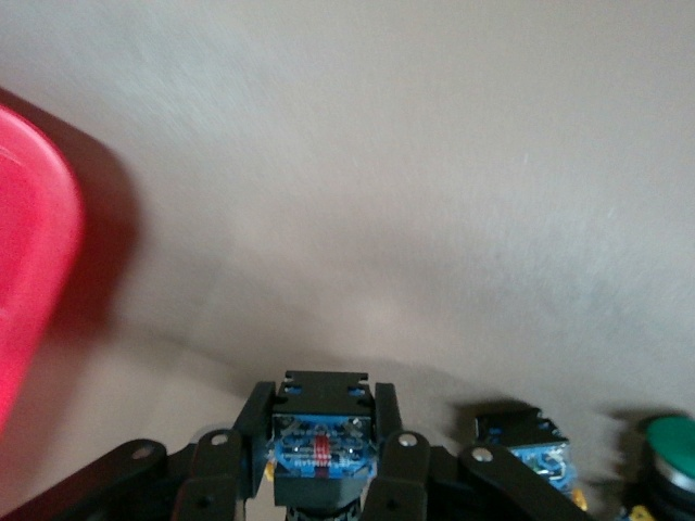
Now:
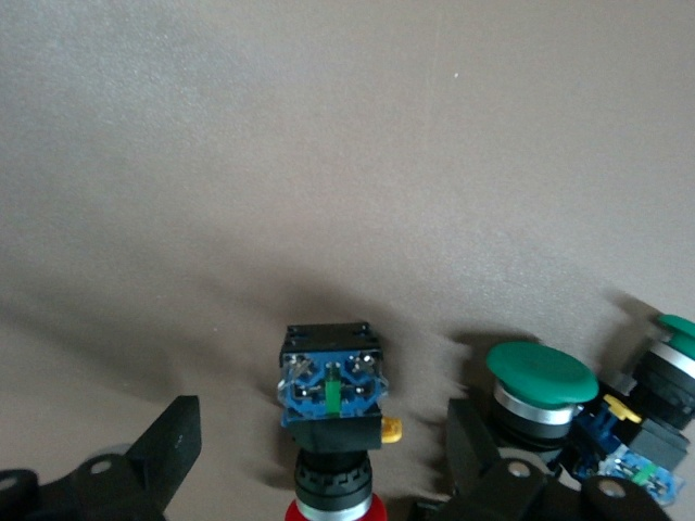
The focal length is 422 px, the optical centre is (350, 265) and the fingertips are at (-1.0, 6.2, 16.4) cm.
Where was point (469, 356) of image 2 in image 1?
[626, 430]
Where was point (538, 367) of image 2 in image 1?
[691, 444]
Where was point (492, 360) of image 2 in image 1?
[650, 435]
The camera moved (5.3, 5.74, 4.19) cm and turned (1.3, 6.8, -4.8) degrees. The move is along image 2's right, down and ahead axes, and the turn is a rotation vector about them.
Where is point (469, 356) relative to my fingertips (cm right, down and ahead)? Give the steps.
Same point in image 1: (626, 430)
Lens distortion: small
Without the rotation = (626, 430) rotated by (-1.3, -6.8, 4.8) degrees = (548, 449)
Shift in y = 449 − 356 = 93 px
Pixels from centre = 449 − 265 = 184 px
Depth = (focal length × move down − pixels from centre × move ahead) / shift = (422 × 5.74 − 184 × 4.19) / 93 = (2422.28 − 770.96) / 93 = 1651.32 / 93 = 17.8 cm
Right of the camera = (x − centre x) × depth / focal length = (469 − 350) × 17.8 / 422 = 5.0 cm
Down from the camera = (y − centre y) × depth / focal length = (356 − 265) × 17.8 / 422 = 3.8 cm
From the fingertips = (right, down, depth) − fingertips = (5.0, 3.8, 17.8) − (-1.0, 6.2, 16.4) = (6.0, -2.4, 1.4) cm
Is that point where the fingertips would close? no
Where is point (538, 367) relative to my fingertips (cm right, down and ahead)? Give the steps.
Same point in image 1: (691, 444)
Lens distortion: small
Without the rotation = (691, 444) rotated by (-1.3, -6.8, 4.8) degrees = (603, 465)
Shift in y = 465 − 367 = 98 px
Pixels from centre = 465 − 265 = 200 px
Depth = (focal length × move down − pixels from centre × move ahead) / shift = (422 × 5.74 − 200 × 4.19) / 98 = (2422.28 − 838) / 98 = 1584.28 / 98 = 16.2 cm
Right of the camera = (x − centre x) × depth / focal length = (538 − 350) × 16.2 / 422 = 7.2 cm
Down from the camera = (y − centre y) × depth / focal length = (367 − 265) × 16.2 / 422 = 3.9 cm
From the fingertips = (right, down, depth) − fingertips = (7.2, 3.9, 16.2) − (-1.0, 6.2, 16.4) = (8.2, -2.3, -0.2) cm
Is that point where the fingertips would close? no
